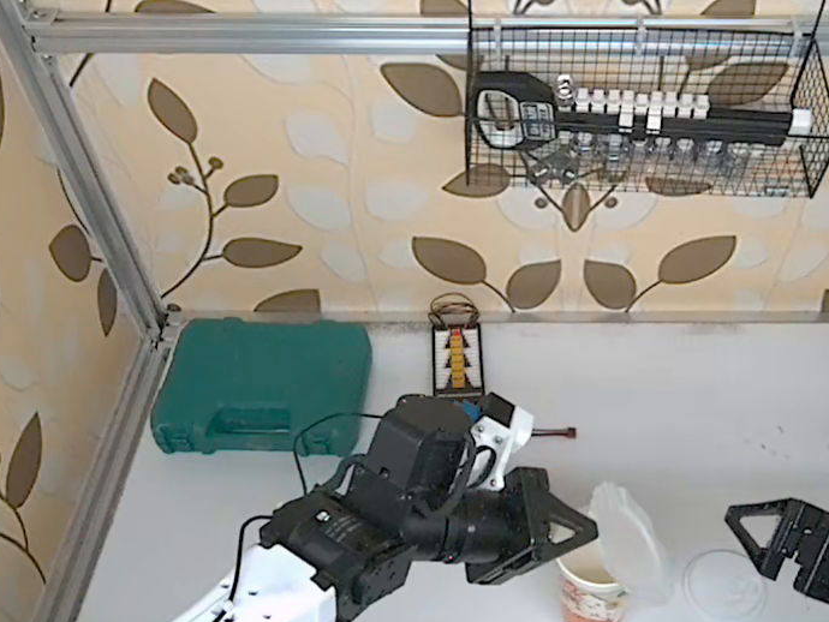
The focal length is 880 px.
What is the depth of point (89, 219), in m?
1.120
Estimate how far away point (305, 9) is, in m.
0.936
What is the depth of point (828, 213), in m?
1.142
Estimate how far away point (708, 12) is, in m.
0.933
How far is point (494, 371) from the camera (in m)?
1.187
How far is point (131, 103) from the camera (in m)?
1.026
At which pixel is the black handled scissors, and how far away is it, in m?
(525, 88), 0.817 m
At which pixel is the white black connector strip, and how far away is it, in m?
(604, 106), 0.831 m
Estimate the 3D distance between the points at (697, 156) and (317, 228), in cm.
51.8
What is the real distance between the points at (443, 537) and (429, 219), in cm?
60.3
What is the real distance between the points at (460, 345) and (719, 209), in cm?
38.2
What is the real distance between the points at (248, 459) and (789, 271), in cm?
76.0
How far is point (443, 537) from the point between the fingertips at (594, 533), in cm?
15.8
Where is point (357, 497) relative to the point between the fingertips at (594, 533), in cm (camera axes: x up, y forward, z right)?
4.4, -13.3, -17.7
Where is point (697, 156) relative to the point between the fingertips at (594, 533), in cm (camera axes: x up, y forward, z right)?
36.3, 15.1, 11.8
